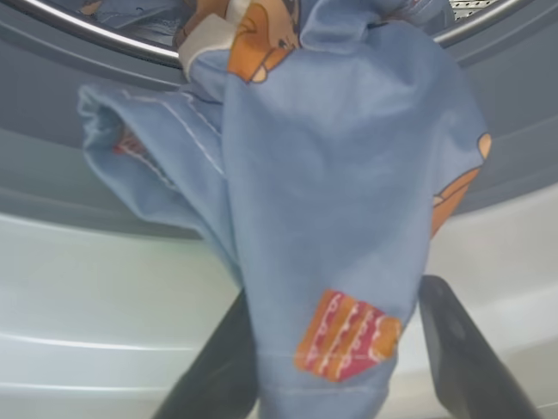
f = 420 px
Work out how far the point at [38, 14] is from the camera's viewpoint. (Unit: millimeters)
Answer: 188 mm
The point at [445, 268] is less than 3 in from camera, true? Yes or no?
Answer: no
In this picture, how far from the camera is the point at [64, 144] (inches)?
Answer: 5.6 in
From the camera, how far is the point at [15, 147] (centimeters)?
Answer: 13.9 cm
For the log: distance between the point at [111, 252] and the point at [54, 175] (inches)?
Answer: 1.3 in
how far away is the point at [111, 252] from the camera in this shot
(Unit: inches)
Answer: 6.5 in
